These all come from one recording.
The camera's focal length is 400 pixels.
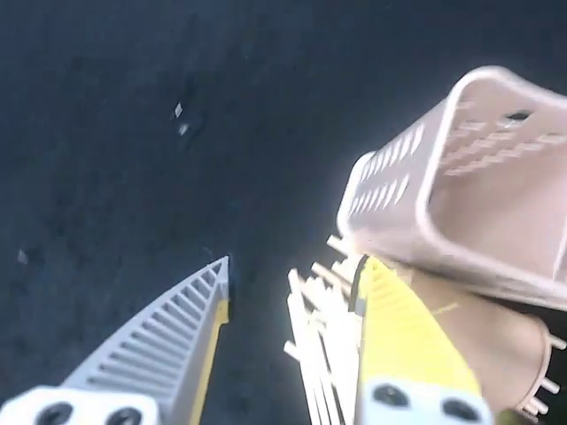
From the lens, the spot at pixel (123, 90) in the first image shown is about 30.3 centimeters away.
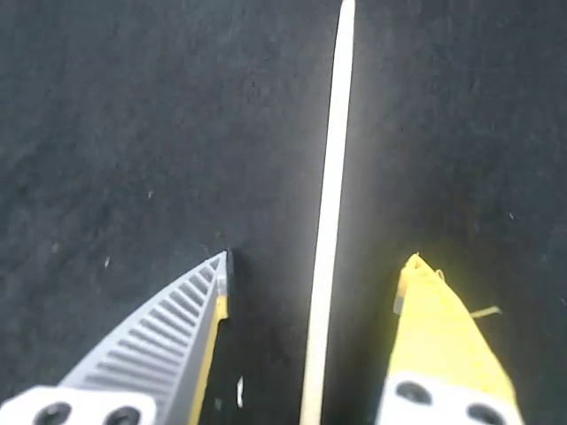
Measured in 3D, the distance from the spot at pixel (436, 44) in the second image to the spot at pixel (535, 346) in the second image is 11.6 centimeters.
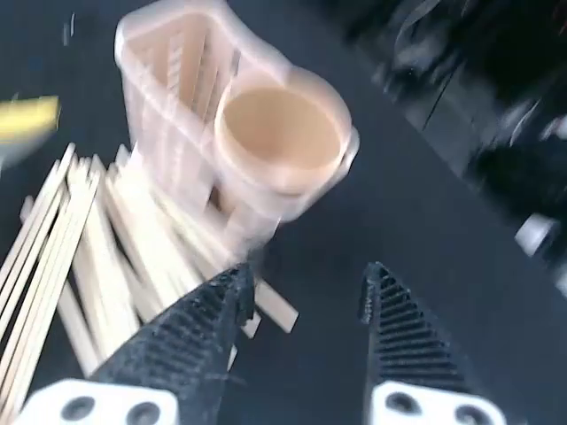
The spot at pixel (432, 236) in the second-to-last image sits 13.5 centimeters from the camera.
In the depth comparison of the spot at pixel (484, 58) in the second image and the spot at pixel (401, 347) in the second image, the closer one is the spot at pixel (401, 347) in the second image.
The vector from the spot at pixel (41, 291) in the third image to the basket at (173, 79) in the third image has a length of 19.2 centimeters.
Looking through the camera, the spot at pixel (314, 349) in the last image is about 35.6 centimeters away.
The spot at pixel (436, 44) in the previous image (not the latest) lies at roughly 15.8 centimeters from the camera.
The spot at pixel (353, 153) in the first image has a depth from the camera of 30.9 centimeters.
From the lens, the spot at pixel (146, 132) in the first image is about 30.3 centimeters away.
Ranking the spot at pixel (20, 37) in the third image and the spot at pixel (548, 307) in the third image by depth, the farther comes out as the spot at pixel (548, 307) in the third image.
